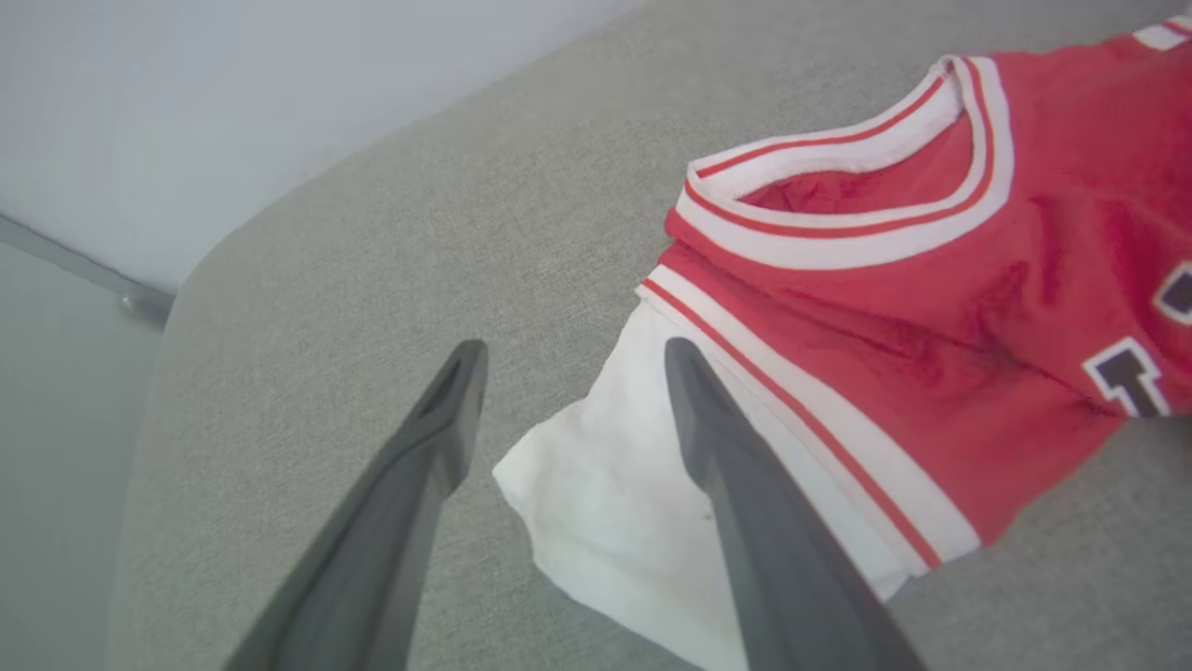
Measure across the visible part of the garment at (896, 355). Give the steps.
Actual size ≈ 15.2 cm
Edge pixels: (787, 137), (989, 542)
Size in pixels = √((989 − 787)² + (542 − 137)²) = 453 px
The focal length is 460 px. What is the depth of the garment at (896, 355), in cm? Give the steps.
Distance = focal length × actual size / size in pixels = 460 × 15.2 / 453 = 15.4 cm
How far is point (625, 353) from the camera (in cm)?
19.5
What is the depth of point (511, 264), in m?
0.239
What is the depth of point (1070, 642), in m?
0.124
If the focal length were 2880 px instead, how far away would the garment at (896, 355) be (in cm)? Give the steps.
Distance = focal length × actual size / size in pixels = 2880 × 15.2 / 453 = 96.6 cm
